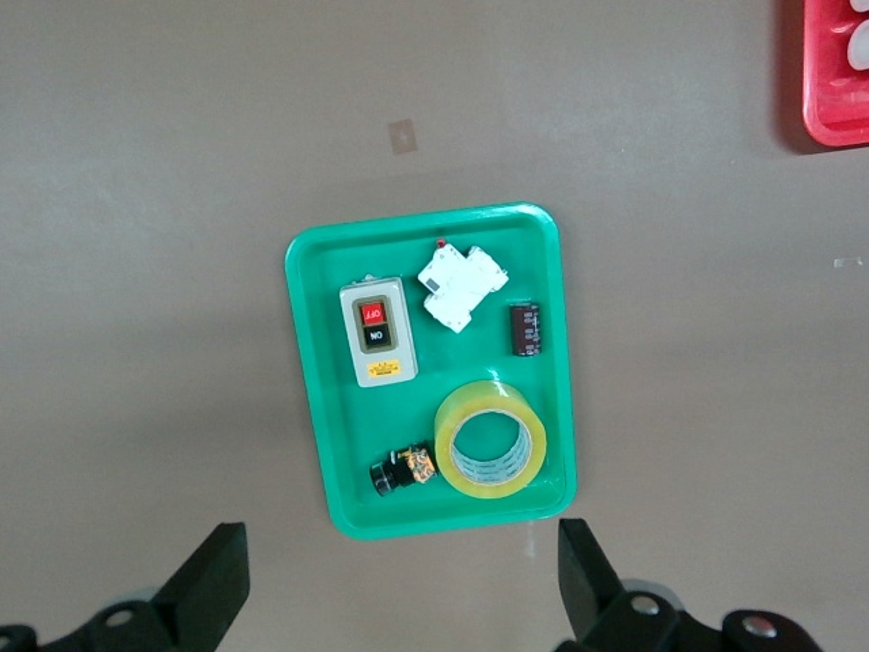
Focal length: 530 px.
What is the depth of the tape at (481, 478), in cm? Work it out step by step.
True size ~ 11.8 cm
Opposite edges: (490, 381), (490, 497)
Size in pixels = 497 - 381 = 116 px
Depth = focal length * true size / size in pixels = 530 * 11.8 / 116 = 53.9 cm
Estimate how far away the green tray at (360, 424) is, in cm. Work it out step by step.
True size ~ 33.2 cm
Opposite edges: (417, 214), (455, 527)
Size in pixels = sqrt((455 - 417)**2 + (527 - 214)**2) = 315 px
Depth = focal length * true size / size in pixels = 530 * 33.2 / 315 = 55.9 cm
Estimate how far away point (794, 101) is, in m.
0.507
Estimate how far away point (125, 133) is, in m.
0.498
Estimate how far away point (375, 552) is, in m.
0.602
